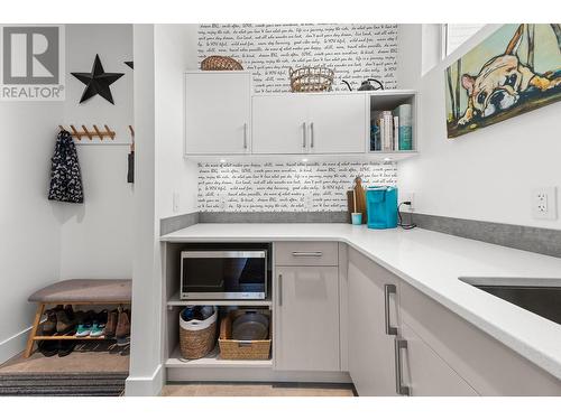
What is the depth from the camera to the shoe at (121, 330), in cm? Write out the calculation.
Edges: (125, 309), (121, 346)
Physical span across the view ≈ 28.1 cm
Span in pixels = √((125 − 121)² + (346 − 309)²) = 37 px
Focal length ≈ 270 px
Distance from the camera = focal length × physical span ÷ span in pixels = 270 × 28.1 ÷ 37 = 205.1 cm
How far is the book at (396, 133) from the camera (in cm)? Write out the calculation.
Edges: (395, 116), (396, 151)
Physical span across the view ≈ 25.7 cm
Span in pixels = √((396 − 395)² + (151 − 116)²) = 35 px
Distance from the camera = focal length × physical span ÷ span in pixels = 270 × 25.7 ÷ 35 = 198.3 cm
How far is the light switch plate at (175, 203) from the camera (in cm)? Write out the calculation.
Edges: (175, 192), (175, 212)
Physical span across the view ≈ 13.8 cm
Span in pixels = 212 − 192 = 20 px
Distance from the camera = focal length × physical span ÷ span in pixels = 270 × 13.8 ÷ 20 = 186.3 cm
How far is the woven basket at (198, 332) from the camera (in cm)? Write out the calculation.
Edges: (198, 306), (198, 359)
Physical span across the view ≈ 33.0 cm
Span in pixels = 359 − 306 = 53 px
Distance from the camera = focal length × physical span ÷ span in pixels = 270 × 33.0 ÷ 53 = 168.1 cm
